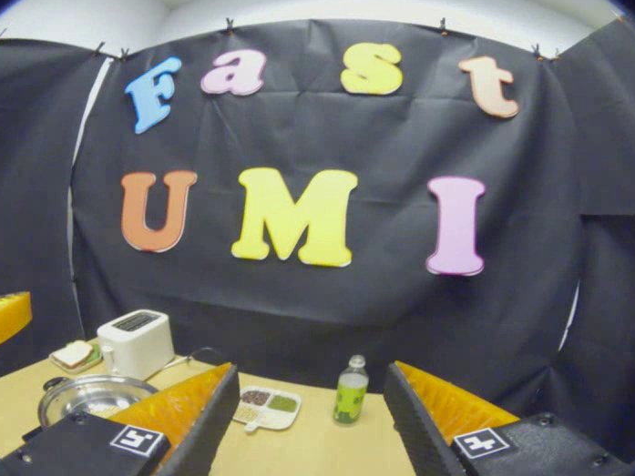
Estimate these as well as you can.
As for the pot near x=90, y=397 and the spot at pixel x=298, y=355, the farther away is the spot at pixel x=298, y=355.
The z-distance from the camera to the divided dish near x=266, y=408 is 0.546 m.
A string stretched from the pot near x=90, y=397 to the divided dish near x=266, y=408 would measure 0.405 m.
